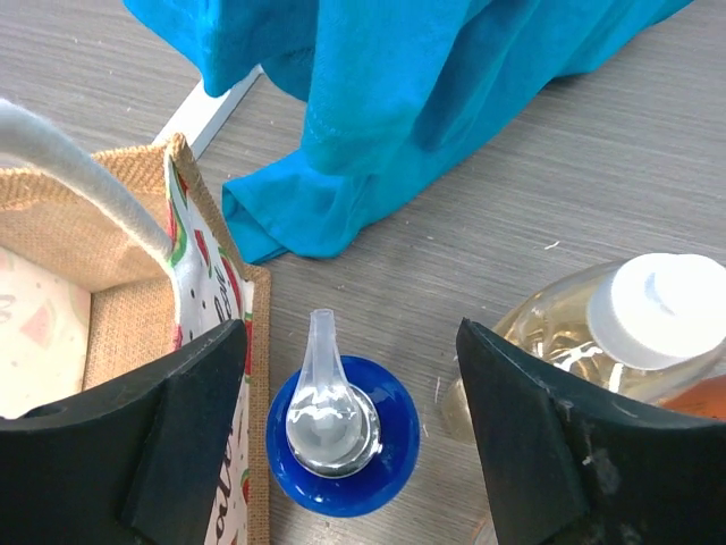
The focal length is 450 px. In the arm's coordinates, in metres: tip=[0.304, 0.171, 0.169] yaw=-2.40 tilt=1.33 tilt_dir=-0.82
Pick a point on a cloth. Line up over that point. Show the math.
Cloth: pixel (410, 84)
Spot straight below the gripper: (355, 351)
Gap right in the image ≈ 0.021 m
Gap up in the image ≈ 0.063 m
Image right, in the arm's axes = (cos(yaw), sin(yaw)) = (cos(-2.40), sin(-2.40)) = (-0.737, -0.675)
Image up, in the arm's axes = (-sin(yaw), cos(yaw)) = (0.675, -0.737)
Move = gap right · image right + gap up · image up = 0.021 · (-0.737, -0.675) + 0.063 · (0.675, -0.737) = (0.027, -0.061) m
Target = tip + move = (0.304, 0.171) + (0.027, -0.061) = (0.331, 0.110) m
Distance to move = √(0.027² + (-0.061)²) = 0.067 m
Already lined up (within 0.02 m)? 0.067 ≥ 0.02, so no
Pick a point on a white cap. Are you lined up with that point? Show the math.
White cap: pixel (656, 317)
Spot straight below the gripper: (355, 351)
Gap right in the image ≈ 0.082 m
Gap up in the image ≈ -0.008 m (measured parallel to the ground, though from here the point appears above the landing spot)
Image right, in the arm's axes = (cos(yaw), sin(yaw)) = (cos(-2.40), sin(-2.40)) = (-0.737, -0.675)
Image up, in the arm's axes = (-sin(yaw), cos(yaw)) = (0.675, -0.737)
Move = gap right · image right + gap up · image up = 0.082 · (-0.737, -0.675) + (-0.008) · (0.675, -0.737) = (-0.066, -0.049) m
Target = tip + move = (0.304, 0.171) + (-0.066, -0.049) = (0.238, 0.122) m
Distance to move = √((-0.066)² + (-0.049)²) = 0.082 m
Lined up (within 0.02 m)? 0.082 ≥ 0.02, so no
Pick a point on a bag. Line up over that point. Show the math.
Bag: pixel (107, 290)
Spot straight below the gripper: (355, 351)
Gap right in the image ≈ -0.194 m
Gap up in the image ≈ 0.088 m
Image right, in the arm's axes = (cos(yaw), sin(yaw)) = (cos(-2.40), sin(-2.40)) = (-0.737, -0.675)
Image up, in the arm's axes = (-sin(yaw), cos(yaw)) = (0.675, -0.737)
Move = gap right · image right + gap up · image up = -0.194 · (-0.737, -0.675) + 0.088 · (0.675, -0.737) = (0.202, 0.066) m
Target = tip + move = (0.304, 0.171) + (0.202, 0.066) = (0.506, 0.237) m
Distance to move = √(0.202² + 0.066²) = 0.213 m
Already lined up (within 0.02 m)? 0.213 ≥ 0.02, so no
